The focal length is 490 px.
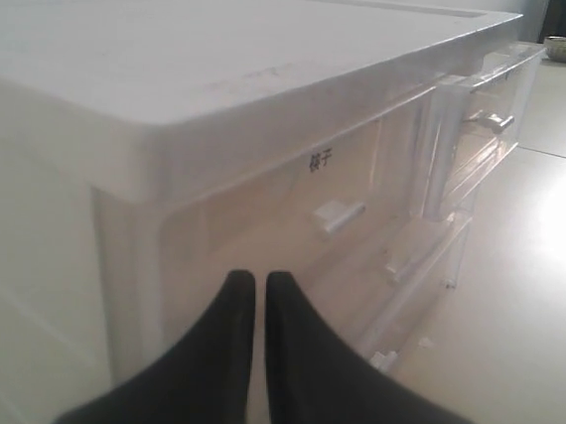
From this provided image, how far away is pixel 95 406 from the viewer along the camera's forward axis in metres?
0.060

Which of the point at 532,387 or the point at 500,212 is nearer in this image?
the point at 532,387

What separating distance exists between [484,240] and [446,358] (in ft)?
0.640

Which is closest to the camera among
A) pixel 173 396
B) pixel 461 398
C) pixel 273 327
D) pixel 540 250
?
pixel 173 396

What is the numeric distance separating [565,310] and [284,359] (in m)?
0.434

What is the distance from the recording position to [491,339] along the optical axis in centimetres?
40.0

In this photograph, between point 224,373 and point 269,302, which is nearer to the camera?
point 224,373

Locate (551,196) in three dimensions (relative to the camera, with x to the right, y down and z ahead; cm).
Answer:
(33.7, -2.1, 63.1)

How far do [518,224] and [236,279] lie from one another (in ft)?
1.744

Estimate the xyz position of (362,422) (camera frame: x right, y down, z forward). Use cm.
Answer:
(0.8, 2.2, 5.4)

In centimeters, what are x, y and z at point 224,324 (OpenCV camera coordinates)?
(-1.0, 2.0, 8.8)

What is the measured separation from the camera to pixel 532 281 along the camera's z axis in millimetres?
468

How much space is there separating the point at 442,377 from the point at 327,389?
0.332 meters

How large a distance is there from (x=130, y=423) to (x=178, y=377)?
0.014 meters

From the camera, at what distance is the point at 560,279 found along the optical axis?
0.473m

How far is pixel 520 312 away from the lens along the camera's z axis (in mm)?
429

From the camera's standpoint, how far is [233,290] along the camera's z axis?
0.337ft

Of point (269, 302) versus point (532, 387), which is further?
point (532, 387)

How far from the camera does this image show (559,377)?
366mm

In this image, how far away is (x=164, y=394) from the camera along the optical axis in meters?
0.064

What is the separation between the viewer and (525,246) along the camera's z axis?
523 mm

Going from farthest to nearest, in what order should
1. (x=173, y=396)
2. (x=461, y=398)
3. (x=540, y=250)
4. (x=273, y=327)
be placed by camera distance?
(x=540, y=250), (x=461, y=398), (x=273, y=327), (x=173, y=396)

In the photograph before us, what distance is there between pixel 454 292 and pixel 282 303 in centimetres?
39.0
